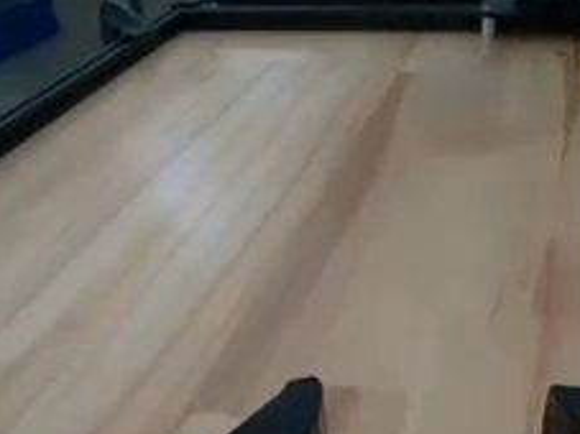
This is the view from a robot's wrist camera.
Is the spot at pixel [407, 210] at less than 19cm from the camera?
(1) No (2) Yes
1
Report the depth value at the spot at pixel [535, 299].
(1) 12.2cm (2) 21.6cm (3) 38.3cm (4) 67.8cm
3
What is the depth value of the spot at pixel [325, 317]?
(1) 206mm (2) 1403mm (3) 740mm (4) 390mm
4
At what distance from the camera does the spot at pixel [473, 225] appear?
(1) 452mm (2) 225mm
1
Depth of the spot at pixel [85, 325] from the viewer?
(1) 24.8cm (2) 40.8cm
2
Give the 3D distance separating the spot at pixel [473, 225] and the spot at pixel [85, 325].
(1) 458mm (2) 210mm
2
